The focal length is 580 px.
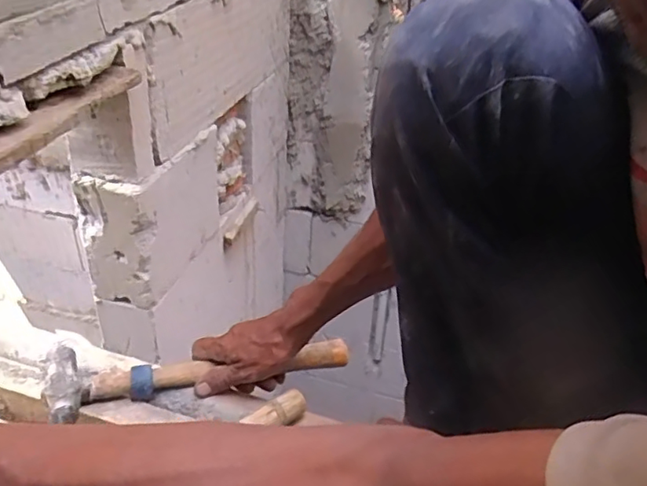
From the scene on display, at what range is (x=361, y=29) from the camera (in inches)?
45.81

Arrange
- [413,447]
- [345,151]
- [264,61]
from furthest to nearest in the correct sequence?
1. [345,151]
2. [264,61]
3. [413,447]

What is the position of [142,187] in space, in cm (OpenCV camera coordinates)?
(-23.6, -7.2, 75.7)

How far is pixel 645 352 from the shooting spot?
0.348 m

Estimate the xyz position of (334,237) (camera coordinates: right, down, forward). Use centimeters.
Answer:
(2.7, -1.5, 149.3)

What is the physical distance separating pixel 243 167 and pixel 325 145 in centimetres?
28.0

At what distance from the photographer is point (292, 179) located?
1420mm

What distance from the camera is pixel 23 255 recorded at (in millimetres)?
1838

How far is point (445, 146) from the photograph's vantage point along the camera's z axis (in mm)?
301

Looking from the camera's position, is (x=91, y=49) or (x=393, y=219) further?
(x=91, y=49)

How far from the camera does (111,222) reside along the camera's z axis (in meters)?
0.784

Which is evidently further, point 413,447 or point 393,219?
point 393,219

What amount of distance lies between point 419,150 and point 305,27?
38.86 inches

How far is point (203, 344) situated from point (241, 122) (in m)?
0.526

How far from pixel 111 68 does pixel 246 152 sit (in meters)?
0.484

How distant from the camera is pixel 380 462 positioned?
10.09 inches

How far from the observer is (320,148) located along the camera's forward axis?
1337 mm

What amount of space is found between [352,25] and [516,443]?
108.6 centimetres

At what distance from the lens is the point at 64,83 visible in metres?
0.565

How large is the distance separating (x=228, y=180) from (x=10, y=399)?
0.542m

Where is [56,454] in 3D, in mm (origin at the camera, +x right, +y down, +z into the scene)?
(-122, 97, 265)

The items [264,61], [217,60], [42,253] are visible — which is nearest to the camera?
[217,60]

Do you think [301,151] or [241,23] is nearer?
[241,23]
